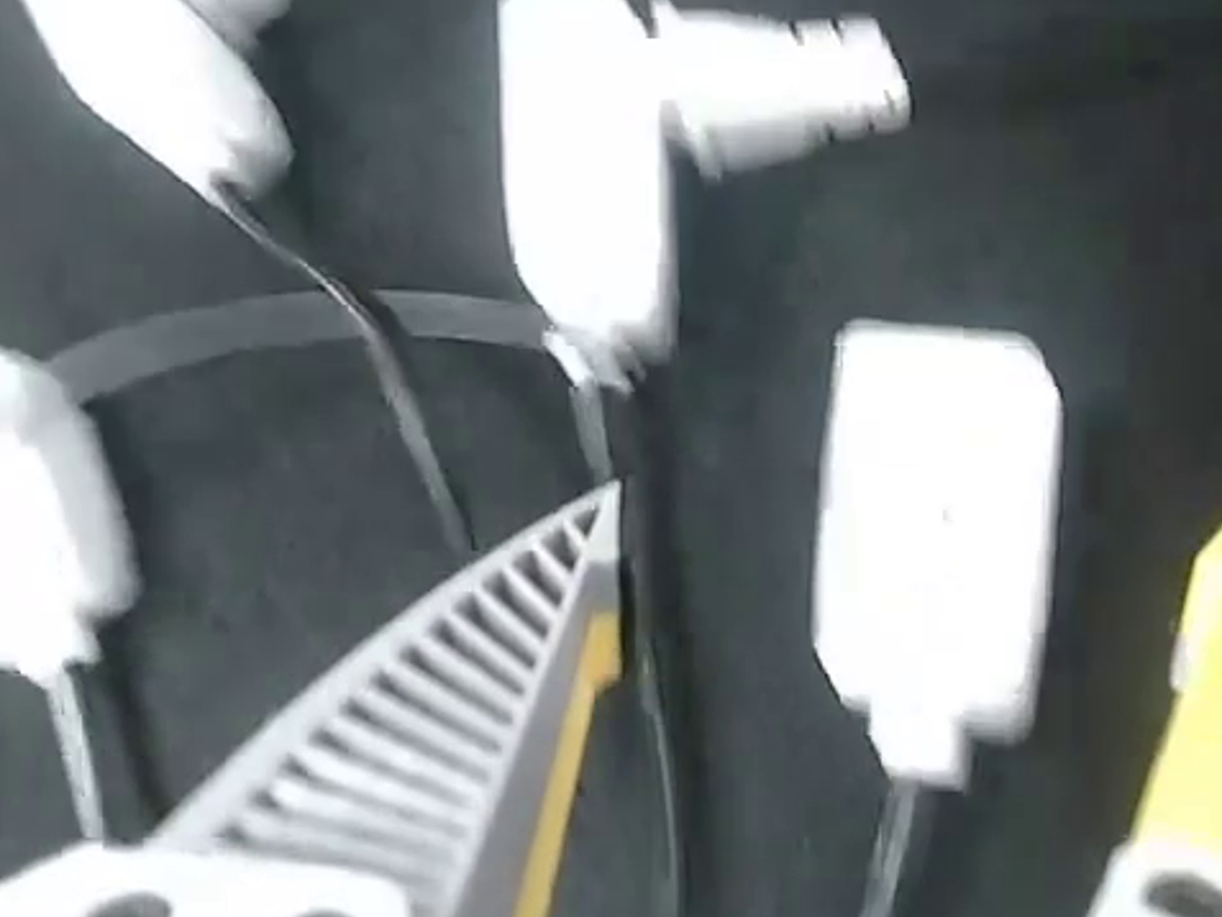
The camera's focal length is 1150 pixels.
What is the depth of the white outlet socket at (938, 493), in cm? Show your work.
True size ≈ 6.7 cm
Endpoints: (915, 786), (952, 329)
Size in the image = √((952 - 915)² + (786 - 329)²) = 458 px
Distance = focal length · true size / size in the image = 1150 · 6.7 / 458 = 16.8 cm
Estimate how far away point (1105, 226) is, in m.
0.193
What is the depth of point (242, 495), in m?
0.214
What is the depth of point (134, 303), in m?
0.234
